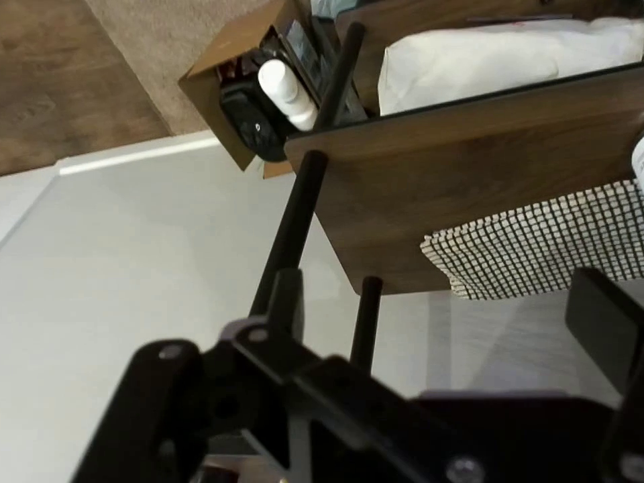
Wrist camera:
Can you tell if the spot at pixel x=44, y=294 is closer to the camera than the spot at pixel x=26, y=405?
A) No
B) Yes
A)
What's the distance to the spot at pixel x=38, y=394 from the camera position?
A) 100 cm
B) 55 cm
A)
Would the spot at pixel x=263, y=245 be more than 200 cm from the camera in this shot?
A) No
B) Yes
A)
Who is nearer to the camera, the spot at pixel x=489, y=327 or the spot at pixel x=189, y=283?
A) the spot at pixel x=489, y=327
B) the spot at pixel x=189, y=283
A)
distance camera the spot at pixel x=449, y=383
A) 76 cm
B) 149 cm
A)
